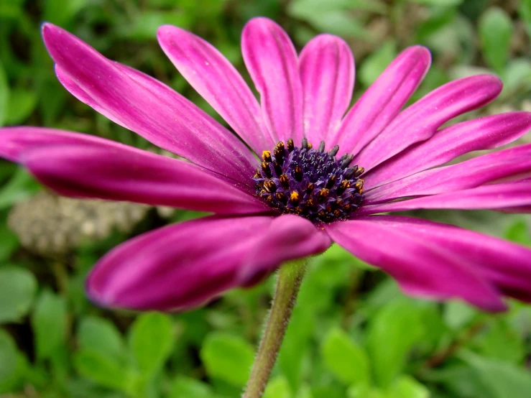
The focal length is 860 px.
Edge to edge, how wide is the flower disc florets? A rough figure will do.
About 15 mm
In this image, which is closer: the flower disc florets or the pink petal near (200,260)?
The pink petal
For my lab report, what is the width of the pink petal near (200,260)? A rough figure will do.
About 7 mm
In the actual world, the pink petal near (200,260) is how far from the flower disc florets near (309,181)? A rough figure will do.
About 42 mm
